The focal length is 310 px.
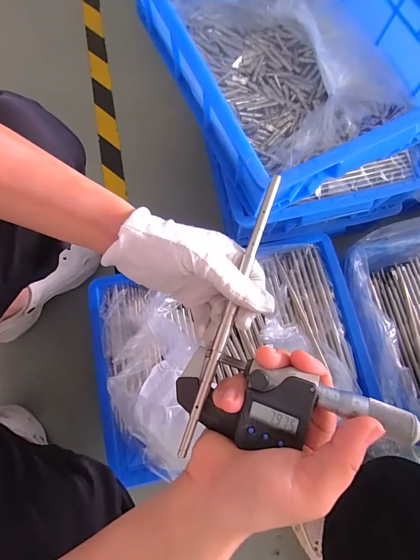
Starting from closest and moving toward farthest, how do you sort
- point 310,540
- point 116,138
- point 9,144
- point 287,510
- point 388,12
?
point 287,510, point 9,144, point 388,12, point 310,540, point 116,138

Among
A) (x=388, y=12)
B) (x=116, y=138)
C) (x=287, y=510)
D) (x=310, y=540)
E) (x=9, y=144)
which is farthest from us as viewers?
(x=116, y=138)

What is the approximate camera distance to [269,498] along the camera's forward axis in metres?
0.167

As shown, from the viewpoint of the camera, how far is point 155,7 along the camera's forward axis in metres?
0.357

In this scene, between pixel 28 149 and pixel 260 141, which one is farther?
pixel 260 141

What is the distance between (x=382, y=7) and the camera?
0.380 meters

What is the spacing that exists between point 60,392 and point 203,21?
2.412 ft

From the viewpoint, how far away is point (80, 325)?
0.695 metres

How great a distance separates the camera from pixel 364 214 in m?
0.505

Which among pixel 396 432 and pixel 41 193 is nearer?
pixel 396 432

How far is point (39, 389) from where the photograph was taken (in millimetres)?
676

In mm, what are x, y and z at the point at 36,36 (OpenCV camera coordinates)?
(-660, -932, 1136)

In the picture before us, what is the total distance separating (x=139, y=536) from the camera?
0.192m

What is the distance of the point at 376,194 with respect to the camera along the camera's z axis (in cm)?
41.6

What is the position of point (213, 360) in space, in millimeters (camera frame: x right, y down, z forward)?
(3, 55, 221)

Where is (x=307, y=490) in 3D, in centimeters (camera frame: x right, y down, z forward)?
(5.1, 10.8, 16.6)

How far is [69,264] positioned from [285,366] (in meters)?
0.459

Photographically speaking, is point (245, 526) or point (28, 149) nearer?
point (245, 526)

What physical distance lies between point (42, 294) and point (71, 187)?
14.53 inches

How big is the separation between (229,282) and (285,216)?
0.796 ft

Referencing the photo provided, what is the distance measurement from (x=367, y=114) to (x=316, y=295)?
0.271 meters

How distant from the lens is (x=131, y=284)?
20.76 inches

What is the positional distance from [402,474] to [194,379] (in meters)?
0.201
